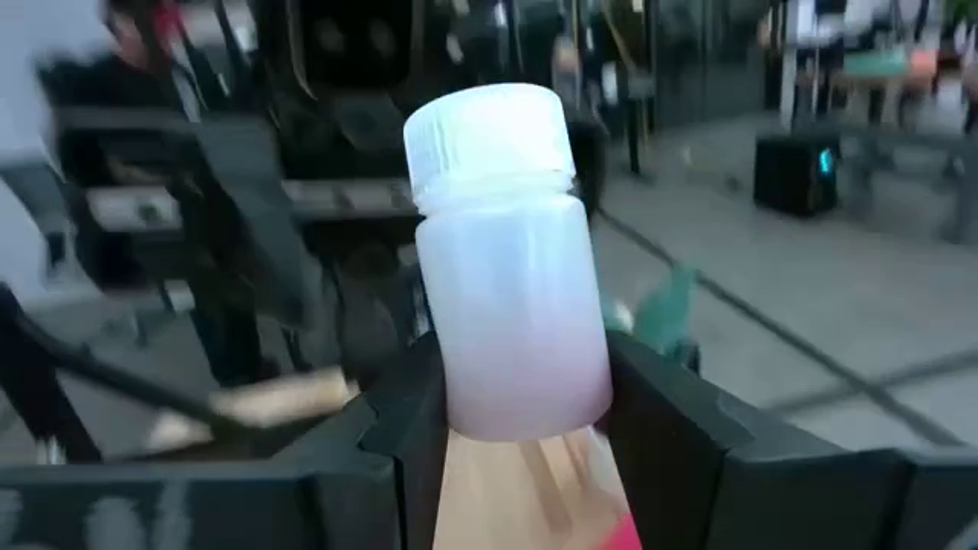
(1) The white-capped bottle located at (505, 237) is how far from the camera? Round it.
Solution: From where the picture was taken, the white-capped bottle located at (505, 237) is about 0.08 m away.
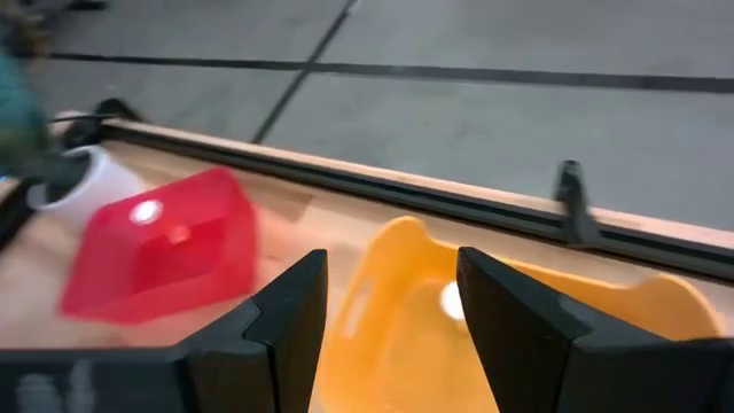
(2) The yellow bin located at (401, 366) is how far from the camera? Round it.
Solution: From where the picture was taken, the yellow bin located at (401, 366) is about 0.30 m away.
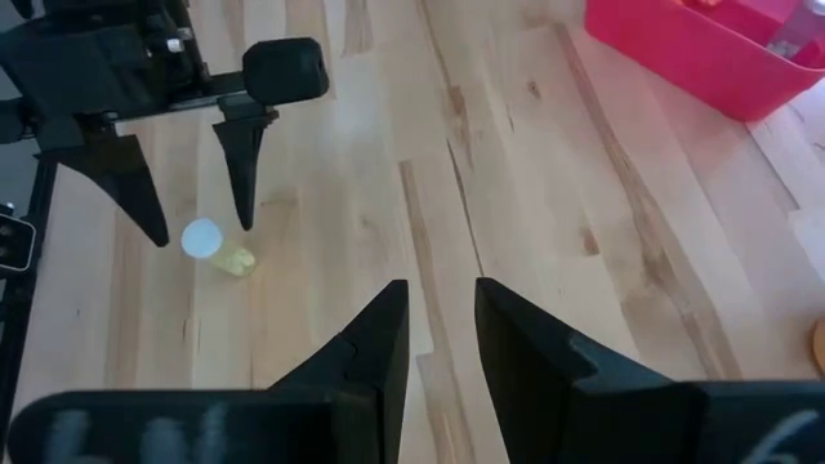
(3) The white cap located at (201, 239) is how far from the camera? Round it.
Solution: From where the picture was taken, the white cap located at (201, 239) is about 0.28 m away.
